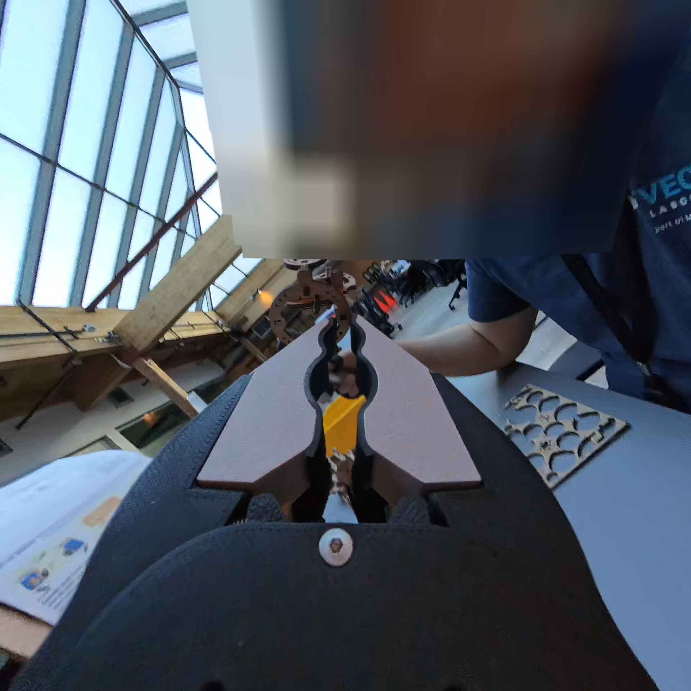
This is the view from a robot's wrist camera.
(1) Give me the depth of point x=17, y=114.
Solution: 3.32 meters.
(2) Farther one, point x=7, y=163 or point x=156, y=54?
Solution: Point x=156, y=54.
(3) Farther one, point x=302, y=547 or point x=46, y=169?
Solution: Point x=46, y=169.
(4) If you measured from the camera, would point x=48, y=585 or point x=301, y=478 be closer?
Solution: Point x=301, y=478.
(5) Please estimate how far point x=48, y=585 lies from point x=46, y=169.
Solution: 5.45 meters.
